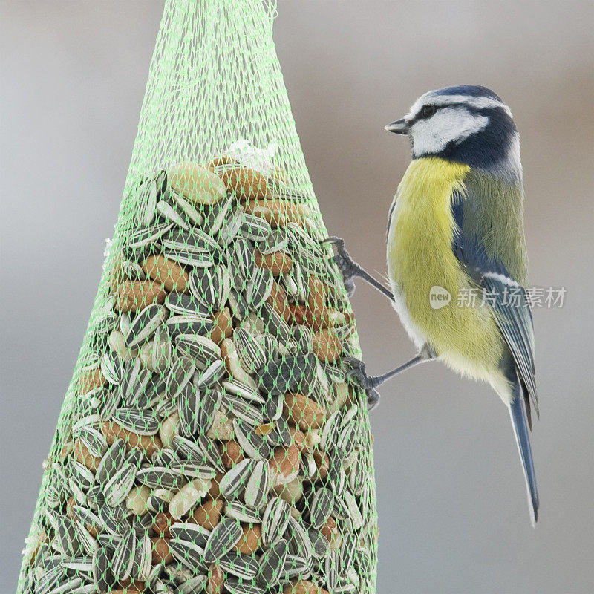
Is the striped sunflower seed near <275, 520> at less than 200 millimeters from the camera?
no
distance camera the bird near <462, 254>
Report lengths in millimeters. A rough figure will do. Number only.
306
what is distance of point <425, 287> to the camera
Report lengths in millimeters. A rough figure will do. Number only.
300
Not the pixel distance, the real one: how far is the striped sunflower seed near <275, 520> from the bird near <462, 254>? Report lengths in millimeters. A rough figure will do. Number only.
101
How do point <149, 217> and point <428, 263> compare, which is closer to the camera?
point <149, 217>
